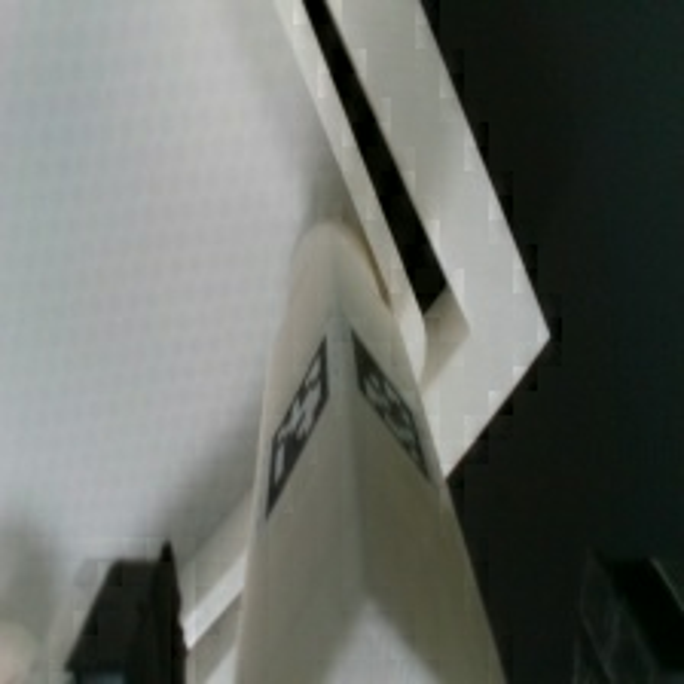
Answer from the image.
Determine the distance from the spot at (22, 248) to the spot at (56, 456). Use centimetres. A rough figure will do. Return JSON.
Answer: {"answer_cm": 5}
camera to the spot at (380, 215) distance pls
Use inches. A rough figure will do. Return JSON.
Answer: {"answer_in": 6}
